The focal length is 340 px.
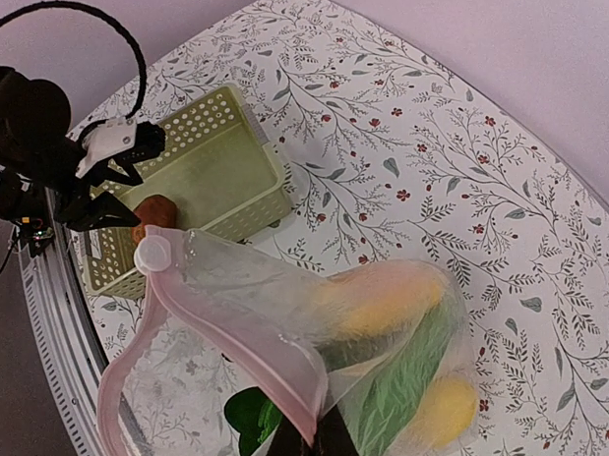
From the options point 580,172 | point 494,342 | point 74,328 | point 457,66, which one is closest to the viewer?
point 494,342

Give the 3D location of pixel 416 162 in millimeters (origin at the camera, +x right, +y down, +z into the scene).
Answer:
(153, -89, 433)

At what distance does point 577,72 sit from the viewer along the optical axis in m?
0.293

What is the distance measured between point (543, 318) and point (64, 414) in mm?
700

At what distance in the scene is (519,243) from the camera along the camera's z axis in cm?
36.4

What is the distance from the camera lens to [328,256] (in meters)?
0.409

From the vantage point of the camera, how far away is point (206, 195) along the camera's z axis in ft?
1.559

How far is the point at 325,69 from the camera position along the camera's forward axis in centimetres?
53.5

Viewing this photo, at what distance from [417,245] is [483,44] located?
32.4 cm

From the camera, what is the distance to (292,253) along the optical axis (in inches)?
16.49

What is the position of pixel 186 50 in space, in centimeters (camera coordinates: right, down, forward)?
(-26.6, -39.9, 65.0)

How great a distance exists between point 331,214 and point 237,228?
12.0 centimetres

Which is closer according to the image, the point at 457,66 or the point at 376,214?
the point at 376,214

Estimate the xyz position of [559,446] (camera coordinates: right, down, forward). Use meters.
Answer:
(0.302, 0.261, 0.258)

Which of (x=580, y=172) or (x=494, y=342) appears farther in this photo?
(x=580, y=172)

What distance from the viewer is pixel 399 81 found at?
1.625 ft

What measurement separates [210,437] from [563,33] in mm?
661

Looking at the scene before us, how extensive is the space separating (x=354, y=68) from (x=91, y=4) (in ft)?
1.889

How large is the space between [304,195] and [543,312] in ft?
1.135

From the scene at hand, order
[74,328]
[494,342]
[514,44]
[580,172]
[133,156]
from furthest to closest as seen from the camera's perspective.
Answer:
[74,328], [580,172], [514,44], [494,342], [133,156]

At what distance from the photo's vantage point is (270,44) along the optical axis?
59.4 cm

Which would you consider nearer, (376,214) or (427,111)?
(376,214)

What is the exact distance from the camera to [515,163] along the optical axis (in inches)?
15.91
